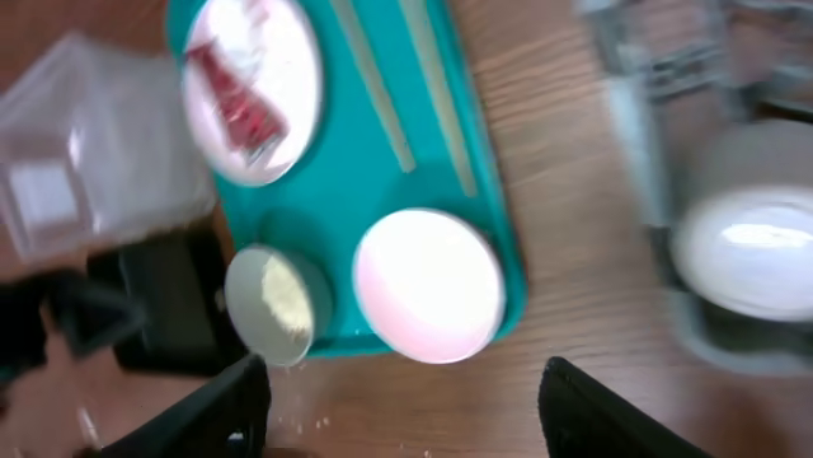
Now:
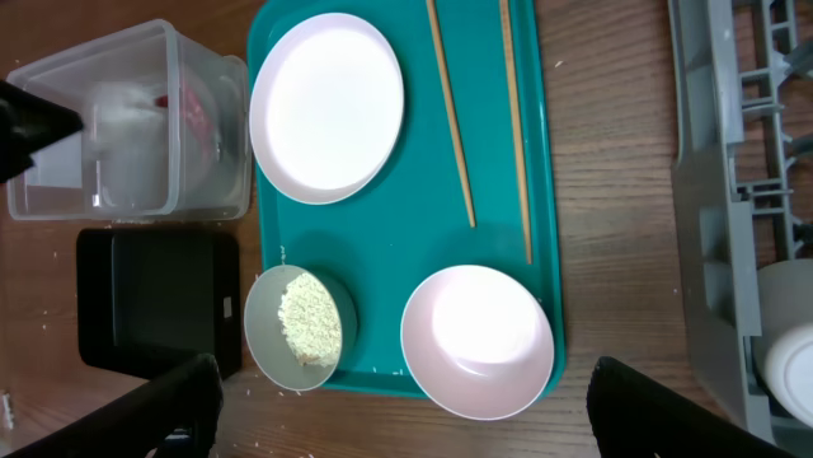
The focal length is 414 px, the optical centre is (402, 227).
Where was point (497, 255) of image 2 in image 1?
[439, 194]
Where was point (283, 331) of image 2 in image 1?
[271, 312]
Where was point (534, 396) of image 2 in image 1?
[490, 331]
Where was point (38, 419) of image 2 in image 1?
[112, 425]
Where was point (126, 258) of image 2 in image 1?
[134, 273]
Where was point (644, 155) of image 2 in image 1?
[563, 51]
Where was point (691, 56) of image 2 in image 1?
out of view
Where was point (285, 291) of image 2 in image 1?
[263, 275]
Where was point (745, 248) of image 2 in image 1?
[636, 129]
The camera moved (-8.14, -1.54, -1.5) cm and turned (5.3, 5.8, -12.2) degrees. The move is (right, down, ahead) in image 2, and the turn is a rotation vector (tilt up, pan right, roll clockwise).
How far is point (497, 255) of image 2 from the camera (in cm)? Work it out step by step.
In image 1: (439, 194)
Lens distortion: small
Without the rotation = (439, 194) rotated by (-5.3, -5.8, 12.2) degrees = (399, 236)
Parallax in x = 399 - 497 = -98 px
Pixels from centre = 399 - 402 = -3 px
Depth = (focal length · move right - pixels from centre · move ahead) / parallax = (414 · (-8.14) - (-3) · (-1.5)) / (-98) = (-3369.96 - 4.5) / (-98) = -3374.46 / (-98) = 34.4 cm
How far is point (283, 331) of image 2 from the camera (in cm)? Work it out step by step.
In image 1: (271, 312)
Lens distortion: small
Without the rotation = (271, 312) rotated by (-5.3, -5.8, 12.2) degrees = (200, 320)
Parallax in x = 200 - 283 = -83 px
Pixels from centre = 200 - 402 = -202 px
Depth = (focal length · move right - pixels from centre · move ahead) / parallax = (414 · (-8.14) - (-202) · (-1.5)) / (-83) = (-3369.96 - 303) / (-83) = -3672.96 / (-83) = 44.3 cm
